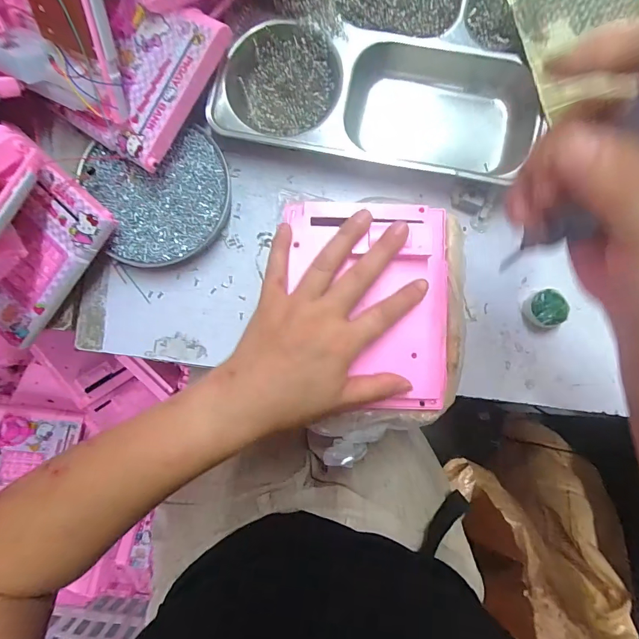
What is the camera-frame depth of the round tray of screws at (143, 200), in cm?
36.1
